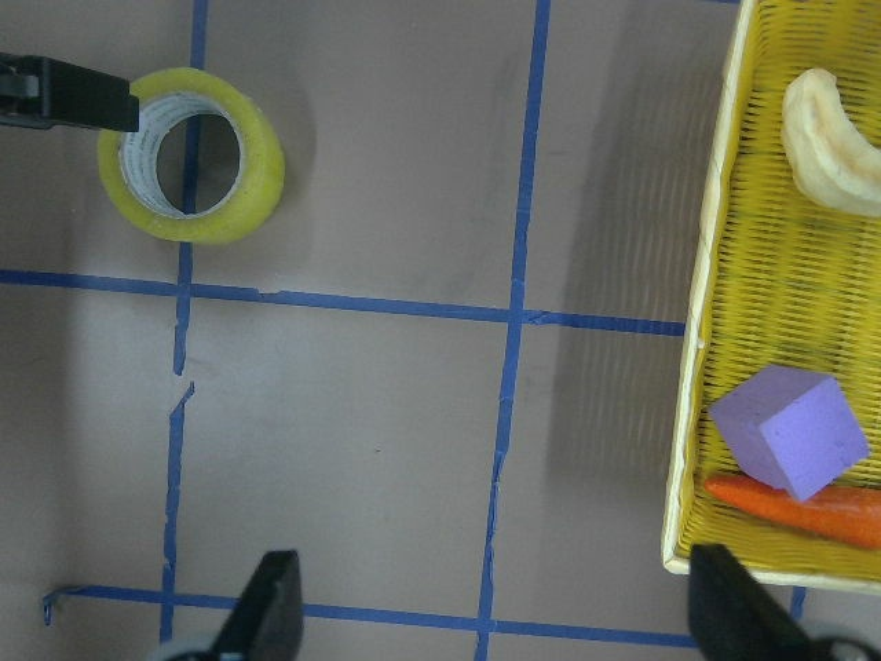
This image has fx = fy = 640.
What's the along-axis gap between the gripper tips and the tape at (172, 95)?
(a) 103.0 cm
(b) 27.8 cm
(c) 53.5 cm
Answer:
b
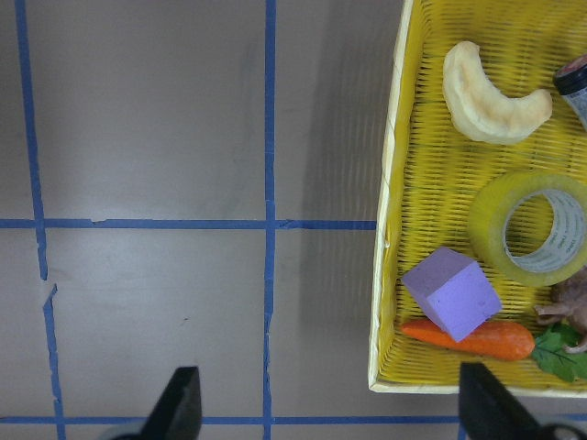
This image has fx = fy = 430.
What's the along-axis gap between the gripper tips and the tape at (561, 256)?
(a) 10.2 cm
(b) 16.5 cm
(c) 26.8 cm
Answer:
c
